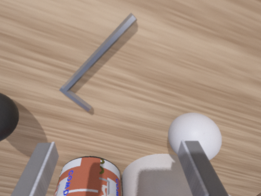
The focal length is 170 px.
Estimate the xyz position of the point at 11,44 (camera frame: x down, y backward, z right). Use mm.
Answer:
(-37, -107, -84)

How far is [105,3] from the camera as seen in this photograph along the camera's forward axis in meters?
0.101

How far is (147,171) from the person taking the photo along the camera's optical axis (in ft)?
0.537

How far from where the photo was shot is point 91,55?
4.49 inches

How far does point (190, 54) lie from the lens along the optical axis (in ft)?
0.408

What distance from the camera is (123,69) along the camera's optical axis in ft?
0.411

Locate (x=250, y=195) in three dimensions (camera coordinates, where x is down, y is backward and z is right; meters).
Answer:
(0.128, -0.235, 0.156)

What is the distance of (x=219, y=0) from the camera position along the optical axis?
0.354 ft

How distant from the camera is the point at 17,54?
11.1 centimetres

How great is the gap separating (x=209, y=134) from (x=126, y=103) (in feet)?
0.215

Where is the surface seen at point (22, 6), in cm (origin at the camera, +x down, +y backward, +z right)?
(-5.7, -9.7, -6.8)

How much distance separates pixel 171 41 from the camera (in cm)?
11.8

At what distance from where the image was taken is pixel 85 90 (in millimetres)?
132
